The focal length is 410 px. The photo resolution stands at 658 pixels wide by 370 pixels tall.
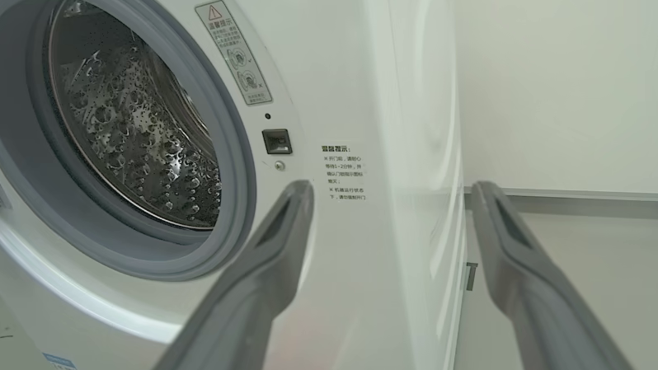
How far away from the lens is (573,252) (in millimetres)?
717

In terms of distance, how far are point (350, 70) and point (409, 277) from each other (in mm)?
164

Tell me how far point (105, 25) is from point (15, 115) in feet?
0.418

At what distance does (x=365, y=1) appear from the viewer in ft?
0.710

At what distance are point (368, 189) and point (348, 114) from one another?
5.3 cm

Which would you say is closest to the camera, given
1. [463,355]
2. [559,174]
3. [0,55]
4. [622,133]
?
[0,55]

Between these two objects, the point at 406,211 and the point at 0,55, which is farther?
the point at 0,55

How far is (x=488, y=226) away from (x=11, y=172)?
48.0 centimetres

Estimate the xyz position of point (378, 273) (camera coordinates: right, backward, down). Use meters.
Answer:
(0.037, -0.299, 0.065)

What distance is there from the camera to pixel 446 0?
1.566 ft

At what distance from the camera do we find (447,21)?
47.7 cm

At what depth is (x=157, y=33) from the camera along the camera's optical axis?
27.8cm

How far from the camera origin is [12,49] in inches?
14.80

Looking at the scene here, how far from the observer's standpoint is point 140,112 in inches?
19.87

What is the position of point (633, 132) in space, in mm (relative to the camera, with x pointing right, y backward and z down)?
(549, -667, -93)

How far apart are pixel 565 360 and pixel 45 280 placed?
54.2cm

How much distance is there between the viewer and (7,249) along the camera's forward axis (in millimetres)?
469

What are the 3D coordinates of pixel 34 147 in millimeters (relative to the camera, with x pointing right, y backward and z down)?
(-295, -433, -38)

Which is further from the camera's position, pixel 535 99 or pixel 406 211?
pixel 535 99

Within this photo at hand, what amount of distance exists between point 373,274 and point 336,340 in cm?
8.7

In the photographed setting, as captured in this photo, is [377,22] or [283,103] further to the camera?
[283,103]

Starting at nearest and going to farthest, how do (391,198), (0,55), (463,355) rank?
1. (391,198)
2. (0,55)
3. (463,355)

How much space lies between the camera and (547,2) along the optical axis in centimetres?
61.5
